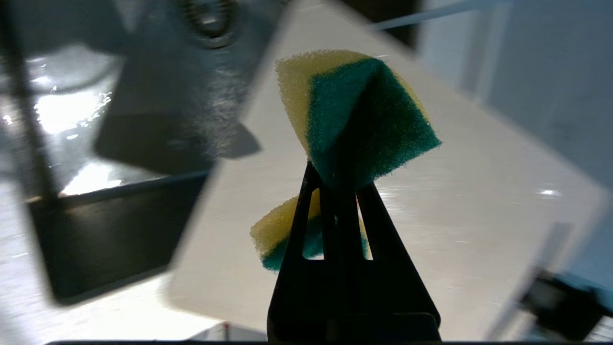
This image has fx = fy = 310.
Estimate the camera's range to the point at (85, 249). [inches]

Roughly 13.2 in from the viewpoint.

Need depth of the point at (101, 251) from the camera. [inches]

The camera is 13.1 in from the point at (101, 251).

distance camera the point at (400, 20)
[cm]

It's about 52.1 cm away.

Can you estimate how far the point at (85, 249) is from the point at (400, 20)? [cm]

I'd say 55.7 cm.

